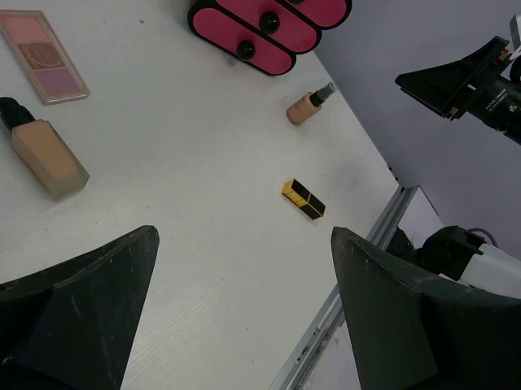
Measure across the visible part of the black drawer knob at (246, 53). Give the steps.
Real span ≈ 3.0 cm
Opposite edges: (246, 41), (246, 61)
Span in pixels = 61 - 41 = 20 px
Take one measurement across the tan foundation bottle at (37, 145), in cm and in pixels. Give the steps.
Real span ≈ 3.8 cm
Opposite edges: (21, 159), (55, 131)
Span in pixels = √((55 - 21)² + (159 - 131)²) = 44 px
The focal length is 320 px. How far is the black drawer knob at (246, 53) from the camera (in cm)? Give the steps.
Distance from the camera = focal length · real span / span in pixels = 320 · 3.0 / 20 = 48.0 cm
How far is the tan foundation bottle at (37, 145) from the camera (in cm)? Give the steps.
Distance from the camera = focal length · real span / span in pixels = 320 · 3.8 / 44 = 27.6 cm
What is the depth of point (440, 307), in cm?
6.1
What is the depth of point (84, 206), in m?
0.32
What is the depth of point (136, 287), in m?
0.13
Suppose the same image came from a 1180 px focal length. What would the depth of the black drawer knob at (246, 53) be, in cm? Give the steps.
Distance from the camera = focal length · real span / span in pixels = 1180 · 3.0 / 20 = 177.0 cm
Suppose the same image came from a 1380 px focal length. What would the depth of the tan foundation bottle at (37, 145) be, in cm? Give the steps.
Distance from the camera = focal length · real span / span in pixels = 1380 · 3.8 / 44 = 119.2 cm
